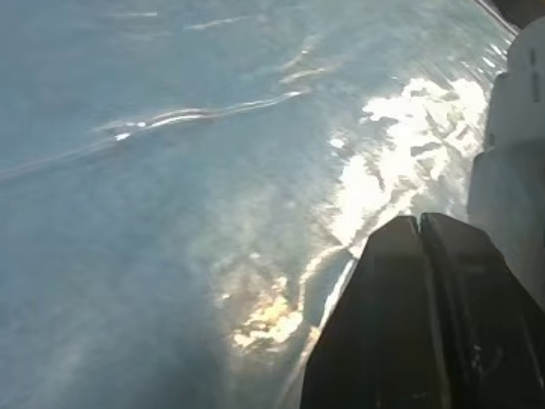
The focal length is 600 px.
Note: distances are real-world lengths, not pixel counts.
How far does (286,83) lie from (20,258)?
132 millimetres

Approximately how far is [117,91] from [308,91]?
87 millimetres

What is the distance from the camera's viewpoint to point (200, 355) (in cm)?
12.6

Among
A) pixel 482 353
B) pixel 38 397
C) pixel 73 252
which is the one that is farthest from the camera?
pixel 73 252

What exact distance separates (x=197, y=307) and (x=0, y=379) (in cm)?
4.2

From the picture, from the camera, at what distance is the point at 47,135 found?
143 millimetres

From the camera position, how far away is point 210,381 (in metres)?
0.124

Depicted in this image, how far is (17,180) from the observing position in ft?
0.426

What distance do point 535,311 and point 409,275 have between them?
0.052 feet

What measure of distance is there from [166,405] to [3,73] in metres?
0.089

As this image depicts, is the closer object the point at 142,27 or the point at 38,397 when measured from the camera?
the point at 38,397

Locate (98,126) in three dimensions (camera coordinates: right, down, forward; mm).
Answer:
(-43, -20, 154)

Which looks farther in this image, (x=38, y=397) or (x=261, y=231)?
(x=261, y=231)

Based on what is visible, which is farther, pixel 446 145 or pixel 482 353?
pixel 446 145

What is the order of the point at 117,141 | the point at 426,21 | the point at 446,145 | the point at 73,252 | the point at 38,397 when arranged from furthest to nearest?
the point at 426,21 → the point at 446,145 → the point at 117,141 → the point at 73,252 → the point at 38,397

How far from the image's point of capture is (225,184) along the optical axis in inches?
6.53

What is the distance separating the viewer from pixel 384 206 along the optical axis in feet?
0.682

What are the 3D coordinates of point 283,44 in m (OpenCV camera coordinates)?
(0.005, -0.067, 0.246)

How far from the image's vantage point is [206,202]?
15.7 centimetres

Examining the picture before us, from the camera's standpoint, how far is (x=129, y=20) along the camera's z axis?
195mm

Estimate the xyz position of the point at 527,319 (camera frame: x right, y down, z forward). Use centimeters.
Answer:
(3.0, 1.4, 6.6)

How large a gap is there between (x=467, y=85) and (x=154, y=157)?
27.0cm

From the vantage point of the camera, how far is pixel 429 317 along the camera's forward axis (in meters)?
0.068
